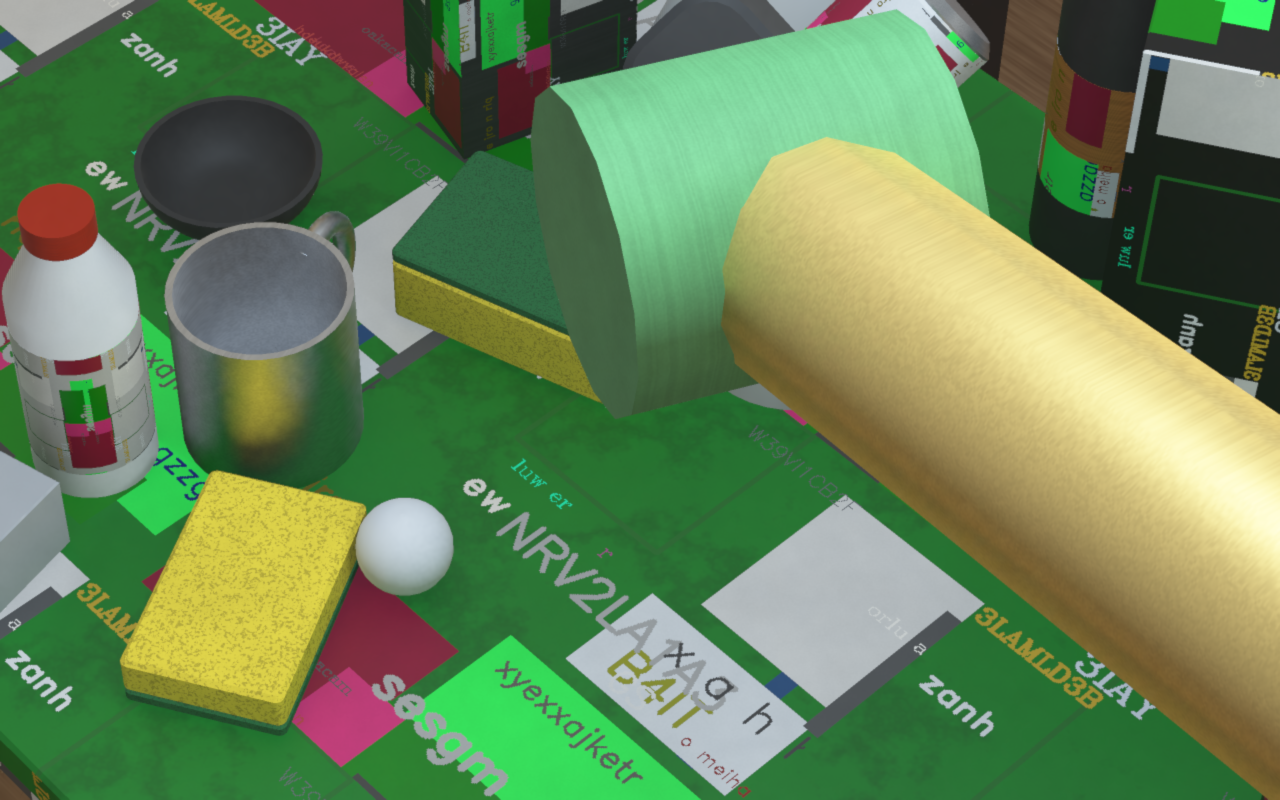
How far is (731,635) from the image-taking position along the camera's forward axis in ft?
4.364

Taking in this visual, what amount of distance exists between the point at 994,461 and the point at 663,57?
0.977ft

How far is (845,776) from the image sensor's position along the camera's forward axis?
1.285 m

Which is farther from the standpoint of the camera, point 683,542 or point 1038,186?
point 1038,186

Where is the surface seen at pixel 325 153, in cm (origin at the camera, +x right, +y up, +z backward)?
(-14.5, 11.4, -151.0)

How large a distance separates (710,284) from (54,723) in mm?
492

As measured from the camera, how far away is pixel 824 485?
1.383 metres

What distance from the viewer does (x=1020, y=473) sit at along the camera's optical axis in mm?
803

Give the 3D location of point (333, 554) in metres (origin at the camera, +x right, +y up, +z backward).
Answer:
(-0.124, -0.062, -1.322)

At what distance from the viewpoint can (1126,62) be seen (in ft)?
4.482

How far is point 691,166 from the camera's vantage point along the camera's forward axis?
0.904 metres

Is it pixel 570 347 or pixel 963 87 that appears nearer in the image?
pixel 570 347

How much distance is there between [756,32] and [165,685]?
393 mm

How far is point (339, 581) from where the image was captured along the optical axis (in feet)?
4.340

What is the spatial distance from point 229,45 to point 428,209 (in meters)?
0.185

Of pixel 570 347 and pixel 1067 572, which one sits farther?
pixel 570 347

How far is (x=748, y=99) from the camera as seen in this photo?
3.008 ft
